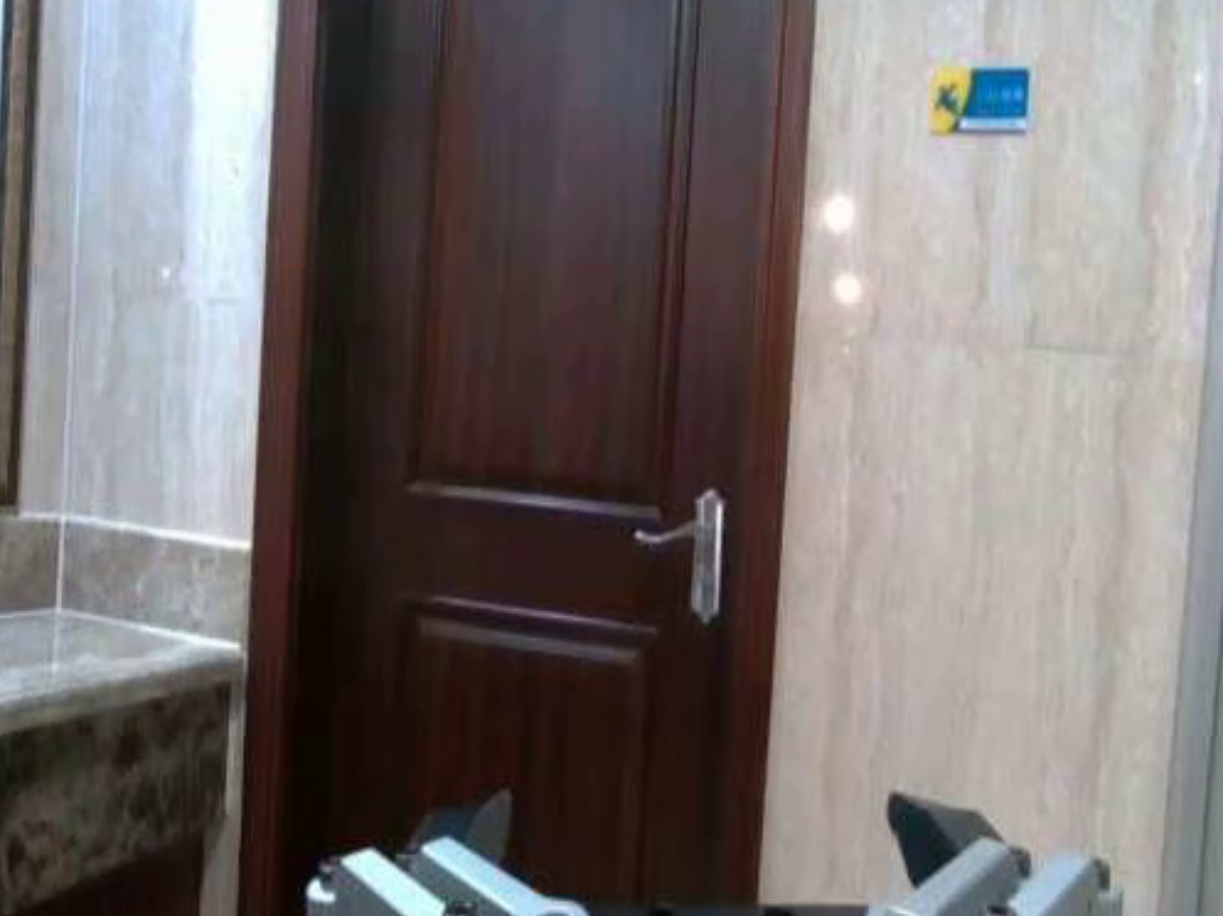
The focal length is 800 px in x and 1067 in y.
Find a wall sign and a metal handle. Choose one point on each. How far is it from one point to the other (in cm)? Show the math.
Wall sign: pixel (973, 97), depth ≈ 104.5 cm
Metal handle: pixel (705, 528), depth ≈ 119.3 cm
Difference across the image ≈ 54.6 cm
Depth difference = 119.3 - 104.5 = 14.8 cm
Straight-line distance = √(difference across the image² + depth difference²) = √(54.6² + 14.8²) = 56.6 cm
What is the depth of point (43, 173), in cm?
126.1
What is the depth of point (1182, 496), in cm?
100.0
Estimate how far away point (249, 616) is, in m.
1.231
